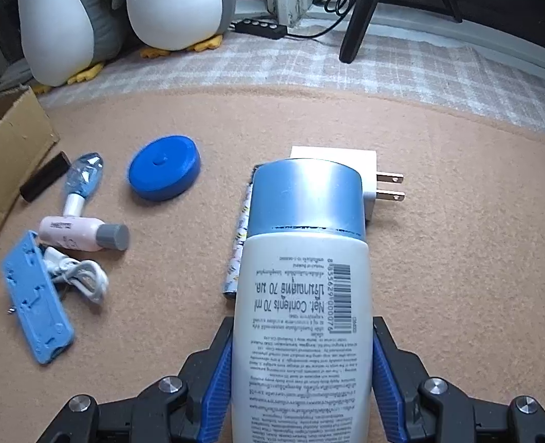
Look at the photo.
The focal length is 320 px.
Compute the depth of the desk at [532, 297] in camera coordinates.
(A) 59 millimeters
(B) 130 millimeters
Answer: (B) 130 millimeters
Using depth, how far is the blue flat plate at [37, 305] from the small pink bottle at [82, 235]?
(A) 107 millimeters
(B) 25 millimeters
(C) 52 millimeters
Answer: (C) 52 millimeters
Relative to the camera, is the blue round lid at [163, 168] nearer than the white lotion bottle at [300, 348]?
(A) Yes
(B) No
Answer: (B) No
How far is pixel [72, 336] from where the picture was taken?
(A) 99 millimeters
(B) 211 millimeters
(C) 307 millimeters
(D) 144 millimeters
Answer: (D) 144 millimeters
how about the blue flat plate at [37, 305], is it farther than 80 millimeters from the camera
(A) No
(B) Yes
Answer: (B) Yes
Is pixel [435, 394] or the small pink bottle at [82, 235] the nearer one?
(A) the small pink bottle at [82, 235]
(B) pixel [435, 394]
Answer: (B) pixel [435, 394]
